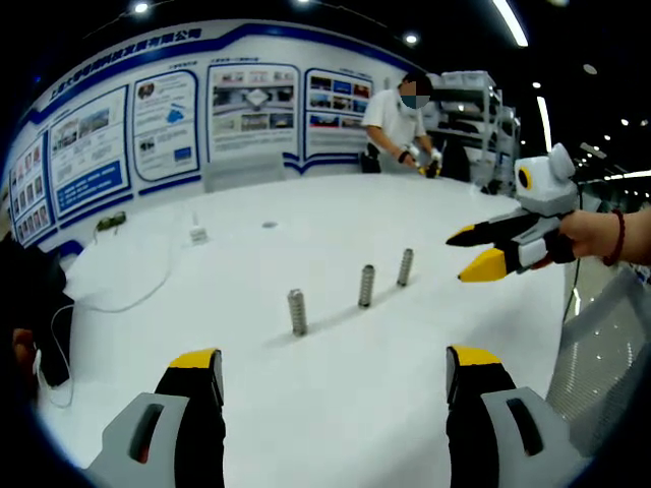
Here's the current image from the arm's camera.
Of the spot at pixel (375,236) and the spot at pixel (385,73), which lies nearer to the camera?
the spot at pixel (375,236)

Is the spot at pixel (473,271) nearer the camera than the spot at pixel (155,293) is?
yes

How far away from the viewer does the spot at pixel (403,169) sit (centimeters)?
about 148.1 cm

